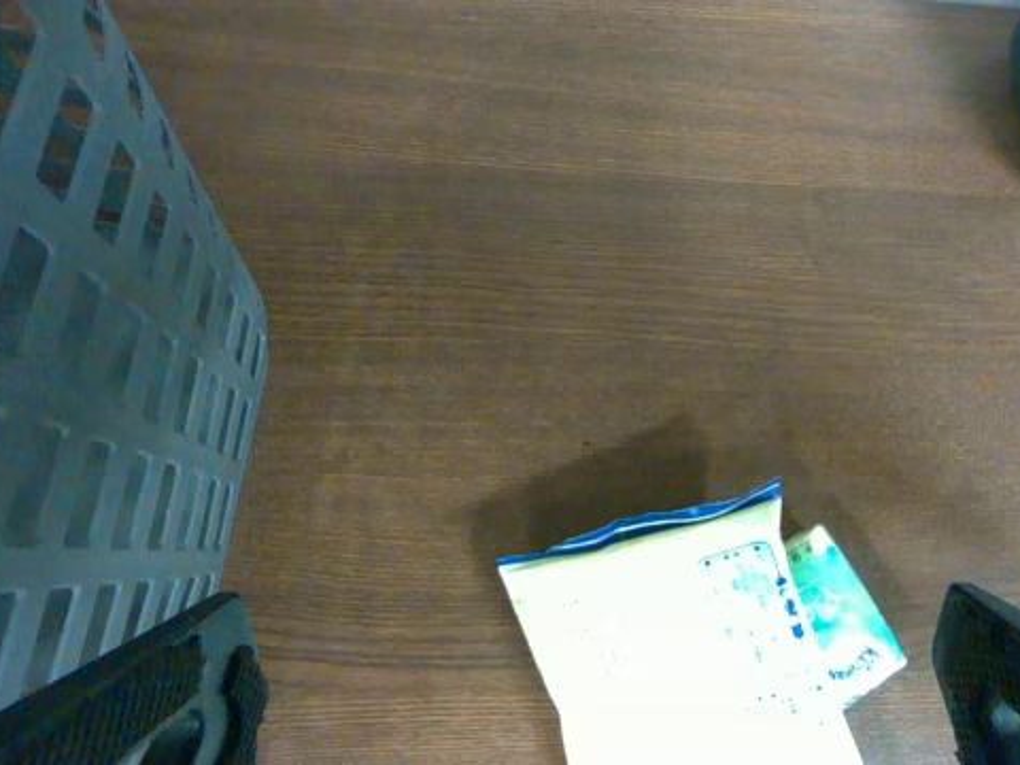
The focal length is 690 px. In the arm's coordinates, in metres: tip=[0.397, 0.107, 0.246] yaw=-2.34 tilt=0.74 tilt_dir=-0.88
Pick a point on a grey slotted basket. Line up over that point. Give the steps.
Grey slotted basket: pixel (94, 315)
Spot straight below the gripper: (548, 598)
Error right in the picture ≈ -0.130 m
Error up in the picture ≈ 0.076 m
Picture right, in the arm's axes = (cos(yaw), sin(yaw)) = (cos(-2.34), sin(-2.34)) = (-0.696, -0.718)
Picture up, in the arm's axes = (-sin(yaw), cos(yaw)) = (0.718, -0.696)
Move = error right · picture right + error up · picture up = -0.130 · (-0.696, -0.718) + 0.076 · (0.718, -0.696) = (0.145, 0.040) m
Goal = tip + move = (0.397, 0.107) + (0.145, 0.040) = (0.542, 0.147) m
Length of the move = √(0.145² + 0.040²) = 0.150 m
Lined up before moving (within 0.02 m)? 0.150 ≥ 0.02, so no
